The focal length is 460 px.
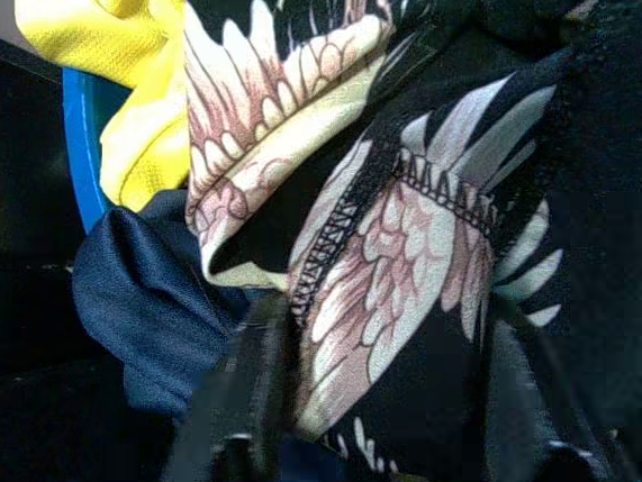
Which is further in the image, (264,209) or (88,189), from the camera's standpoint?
(88,189)

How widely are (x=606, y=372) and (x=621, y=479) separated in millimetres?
33

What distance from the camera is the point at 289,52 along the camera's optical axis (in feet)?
0.311

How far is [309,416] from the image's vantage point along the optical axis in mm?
91

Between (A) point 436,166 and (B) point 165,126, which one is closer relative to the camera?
(A) point 436,166

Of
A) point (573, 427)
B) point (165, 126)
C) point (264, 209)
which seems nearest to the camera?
point (573, 427)

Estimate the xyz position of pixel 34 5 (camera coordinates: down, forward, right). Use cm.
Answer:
(-8.2, 15.9, -9.9)

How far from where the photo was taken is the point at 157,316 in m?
0.125

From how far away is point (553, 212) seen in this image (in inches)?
3.54

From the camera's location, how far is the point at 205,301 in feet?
0.397

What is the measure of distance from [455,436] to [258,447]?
0.048 meters

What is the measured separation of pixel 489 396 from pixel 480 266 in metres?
0.025

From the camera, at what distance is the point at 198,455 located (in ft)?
0.218

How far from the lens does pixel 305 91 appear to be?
0.095 metres

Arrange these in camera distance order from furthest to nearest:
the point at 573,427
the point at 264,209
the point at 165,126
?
the point at 165,126 → the point at 264,209 → the point at 573,427

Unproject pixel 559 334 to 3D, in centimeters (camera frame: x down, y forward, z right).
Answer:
(1.9, 9.3, 4.9)

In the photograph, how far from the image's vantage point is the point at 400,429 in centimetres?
9.4

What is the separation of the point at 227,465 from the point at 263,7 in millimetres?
82

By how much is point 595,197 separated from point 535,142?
0.016 meters

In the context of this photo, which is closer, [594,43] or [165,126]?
[594,43]

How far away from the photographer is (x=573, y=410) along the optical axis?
7.1cm

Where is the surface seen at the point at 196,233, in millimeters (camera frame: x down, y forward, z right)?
(-2, 111, -30)

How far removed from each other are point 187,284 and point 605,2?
0.357ft
